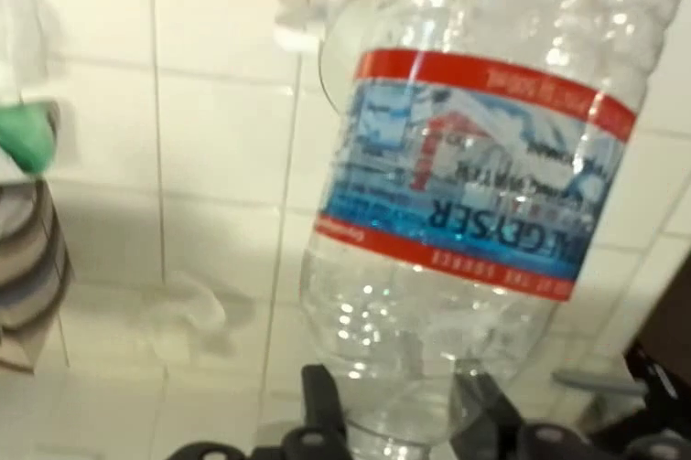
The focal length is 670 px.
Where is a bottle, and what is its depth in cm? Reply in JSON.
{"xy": [502, 76], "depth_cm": 12.3}
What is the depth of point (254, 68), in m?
0.515
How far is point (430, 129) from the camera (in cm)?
12.9
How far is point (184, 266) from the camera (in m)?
0.650
